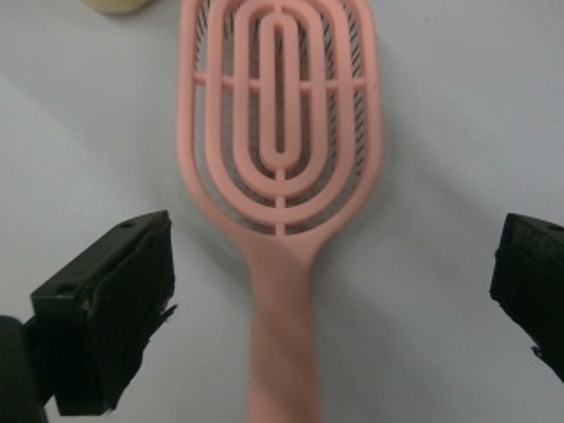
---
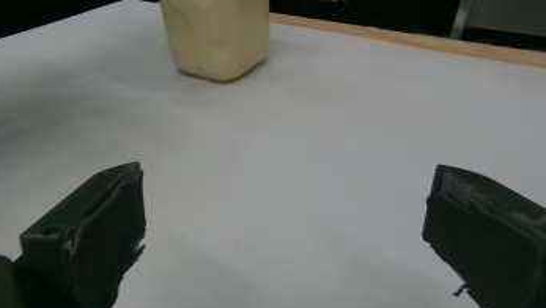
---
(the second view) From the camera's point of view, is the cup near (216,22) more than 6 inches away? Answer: yes
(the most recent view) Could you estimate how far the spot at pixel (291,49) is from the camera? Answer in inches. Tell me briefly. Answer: About 15.4 inches.
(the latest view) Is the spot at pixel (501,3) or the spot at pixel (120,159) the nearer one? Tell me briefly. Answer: The spot at pixel (120,159) sits closer.
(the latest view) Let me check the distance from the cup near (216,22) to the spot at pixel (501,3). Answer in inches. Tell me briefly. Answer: I get 60.2 inches.
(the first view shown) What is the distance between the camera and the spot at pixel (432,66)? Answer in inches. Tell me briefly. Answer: I'd say 7.1 inches.
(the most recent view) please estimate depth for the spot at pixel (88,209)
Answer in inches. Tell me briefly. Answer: Roughly 2.7 inches.
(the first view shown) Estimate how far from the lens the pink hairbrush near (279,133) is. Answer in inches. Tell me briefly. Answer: Depth: 5.5 inches.
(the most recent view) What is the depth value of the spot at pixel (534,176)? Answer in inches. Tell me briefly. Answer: Estimated at 8.5 inches.
